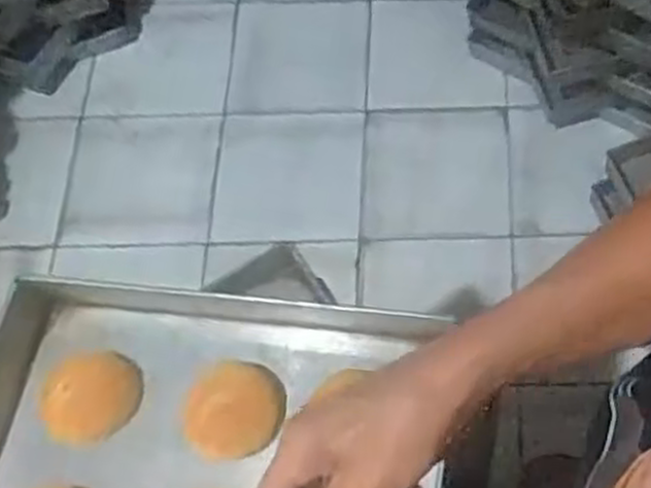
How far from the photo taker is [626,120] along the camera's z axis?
1.637 metres

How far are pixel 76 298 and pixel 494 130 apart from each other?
1.065 meters

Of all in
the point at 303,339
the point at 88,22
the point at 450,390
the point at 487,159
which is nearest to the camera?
the point at 450,390

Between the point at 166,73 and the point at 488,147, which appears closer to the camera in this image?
the point at 488,147

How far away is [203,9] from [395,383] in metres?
1.736

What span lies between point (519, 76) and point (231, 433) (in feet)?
3.836

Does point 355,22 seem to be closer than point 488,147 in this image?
No

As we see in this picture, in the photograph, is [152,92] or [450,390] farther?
[152,92]

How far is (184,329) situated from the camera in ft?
2.930

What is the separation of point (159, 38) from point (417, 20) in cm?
59.7

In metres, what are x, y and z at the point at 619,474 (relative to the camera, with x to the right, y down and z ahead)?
(0.155, 0.123, 0.406)

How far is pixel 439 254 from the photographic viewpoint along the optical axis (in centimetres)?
164.5

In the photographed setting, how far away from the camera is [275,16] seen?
1.951m

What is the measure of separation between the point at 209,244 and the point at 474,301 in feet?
1.819

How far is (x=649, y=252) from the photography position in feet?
1.399

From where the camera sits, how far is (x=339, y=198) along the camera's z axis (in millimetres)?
1893

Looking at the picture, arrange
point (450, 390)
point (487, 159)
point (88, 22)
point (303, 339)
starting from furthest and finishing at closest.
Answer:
point (88, 22)
point (487, 159)
point (303, 339)
point (450, 390)

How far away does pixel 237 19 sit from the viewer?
6.561 feet

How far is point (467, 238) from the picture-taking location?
1.658 meters

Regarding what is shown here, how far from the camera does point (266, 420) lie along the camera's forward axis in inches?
31.83

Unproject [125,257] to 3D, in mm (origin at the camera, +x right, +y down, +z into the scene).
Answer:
(-393, 29, 1761)

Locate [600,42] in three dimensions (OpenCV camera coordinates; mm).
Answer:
(505, -374, 1429)

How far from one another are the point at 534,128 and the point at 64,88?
40.39 inches
